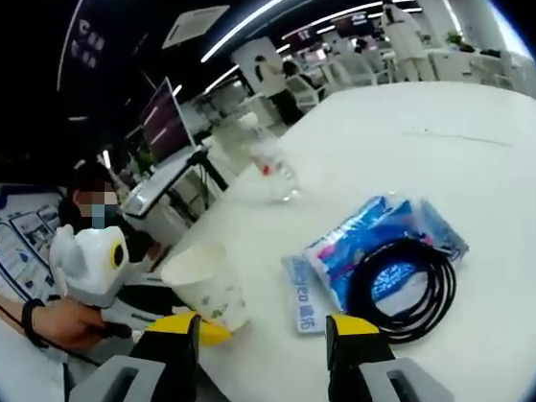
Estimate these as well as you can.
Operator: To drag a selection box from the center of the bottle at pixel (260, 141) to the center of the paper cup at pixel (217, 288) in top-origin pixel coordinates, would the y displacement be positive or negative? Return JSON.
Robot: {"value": "positive"}
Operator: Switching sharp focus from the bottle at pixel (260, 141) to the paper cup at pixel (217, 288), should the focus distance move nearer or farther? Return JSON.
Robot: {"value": "nearer"}
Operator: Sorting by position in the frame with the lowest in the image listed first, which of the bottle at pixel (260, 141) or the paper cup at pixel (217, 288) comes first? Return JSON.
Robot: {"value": "the paper cup"}
